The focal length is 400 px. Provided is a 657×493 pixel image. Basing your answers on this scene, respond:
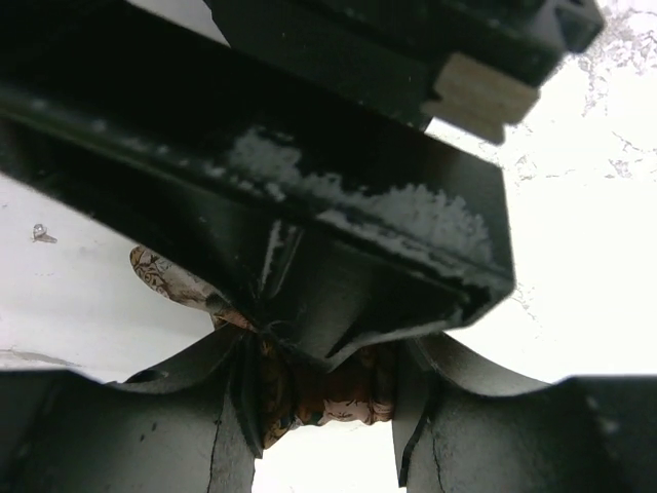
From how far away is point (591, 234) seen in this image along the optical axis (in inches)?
6.19

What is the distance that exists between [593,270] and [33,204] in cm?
21.5

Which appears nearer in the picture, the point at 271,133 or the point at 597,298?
the point at 271,133

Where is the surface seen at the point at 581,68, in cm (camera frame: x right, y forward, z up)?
(8.6, 13.8, 6.2)

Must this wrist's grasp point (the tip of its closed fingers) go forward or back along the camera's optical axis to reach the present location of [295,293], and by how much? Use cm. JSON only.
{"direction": "back", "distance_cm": 8.5}

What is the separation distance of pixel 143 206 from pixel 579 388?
2.34 inches

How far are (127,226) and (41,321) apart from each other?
0.421 ft

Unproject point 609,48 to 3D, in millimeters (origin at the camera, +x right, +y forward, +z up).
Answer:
(94, 137, 68)

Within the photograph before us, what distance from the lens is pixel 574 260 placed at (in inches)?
6.31

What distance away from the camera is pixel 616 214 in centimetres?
15.5

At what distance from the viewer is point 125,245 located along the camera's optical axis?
5.86 inches

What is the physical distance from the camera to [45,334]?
0.158m

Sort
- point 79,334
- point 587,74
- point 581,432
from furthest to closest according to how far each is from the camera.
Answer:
point 79,334
point 587,74
point 581,432

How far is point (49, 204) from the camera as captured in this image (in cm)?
14.3

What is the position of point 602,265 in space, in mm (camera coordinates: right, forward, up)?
(108, 162, -7)

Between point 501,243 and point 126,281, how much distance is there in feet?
0.484

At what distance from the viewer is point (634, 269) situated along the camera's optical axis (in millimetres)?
163

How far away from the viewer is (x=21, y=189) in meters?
0.141

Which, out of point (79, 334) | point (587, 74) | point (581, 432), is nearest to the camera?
point (581, 432)

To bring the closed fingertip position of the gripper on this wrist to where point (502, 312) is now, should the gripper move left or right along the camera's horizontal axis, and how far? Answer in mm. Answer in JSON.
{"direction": "right", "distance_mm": 71}

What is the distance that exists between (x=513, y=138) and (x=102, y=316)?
17.0cm

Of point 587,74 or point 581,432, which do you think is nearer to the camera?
point 581,432

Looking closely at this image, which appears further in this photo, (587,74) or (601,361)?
(601,361)

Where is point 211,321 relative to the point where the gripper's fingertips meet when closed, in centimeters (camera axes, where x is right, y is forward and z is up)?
(-4.7, 1.0, -1.1)

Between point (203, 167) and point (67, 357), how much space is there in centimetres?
16.4

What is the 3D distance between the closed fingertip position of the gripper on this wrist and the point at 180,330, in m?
0.063

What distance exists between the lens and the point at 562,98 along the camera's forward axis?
0.463 ft
